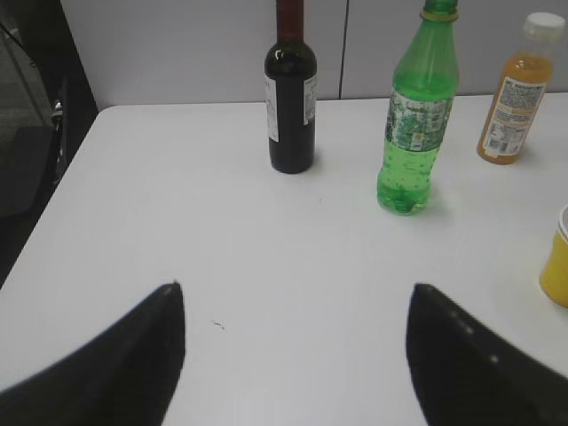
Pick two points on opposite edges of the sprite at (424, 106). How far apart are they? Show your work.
Actual span: about 5.7 cm
Endpoints: (390, 101), (450, 110)
Apparent span = sqrt((450 - 390)^2 + (110 - 101)^2) = 61 px
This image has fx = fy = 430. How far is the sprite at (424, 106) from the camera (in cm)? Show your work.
Depth = focal length * actual span / apparent span = 430 * 5.7 / 61 = 40.2 cm
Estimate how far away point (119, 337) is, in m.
0.09
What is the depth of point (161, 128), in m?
0.62
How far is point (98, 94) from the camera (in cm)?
66.9
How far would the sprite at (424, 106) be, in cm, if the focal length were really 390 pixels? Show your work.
Depth = focal length * actual span / apparent span = 390 * 5.7 / 61 = 36.4 cm
